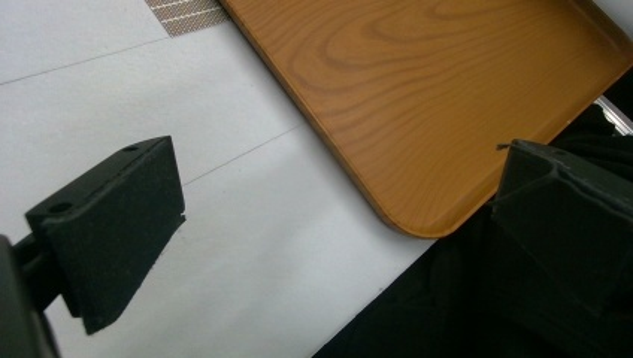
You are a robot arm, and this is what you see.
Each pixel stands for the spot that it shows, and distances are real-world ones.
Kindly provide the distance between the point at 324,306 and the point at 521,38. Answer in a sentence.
The distance is about 310 millimetres.
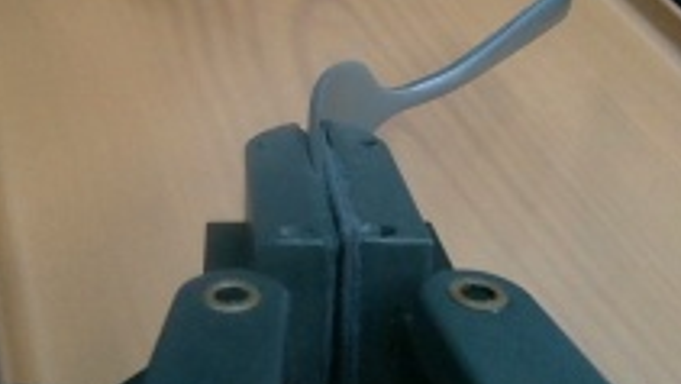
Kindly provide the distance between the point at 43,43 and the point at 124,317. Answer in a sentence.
The distance is about 126 millimetres.
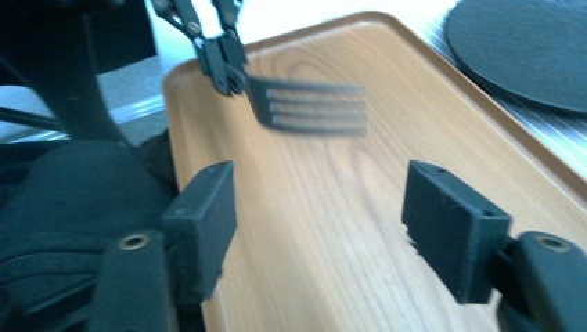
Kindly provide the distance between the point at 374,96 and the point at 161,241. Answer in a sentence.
The distance is about 252 millimetres.
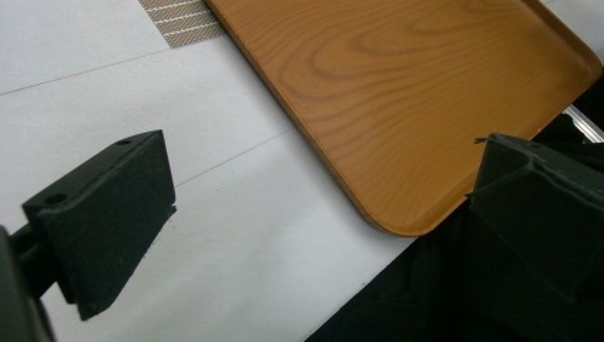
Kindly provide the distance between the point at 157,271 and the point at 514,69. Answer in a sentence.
The distance is about 366 millimetres.
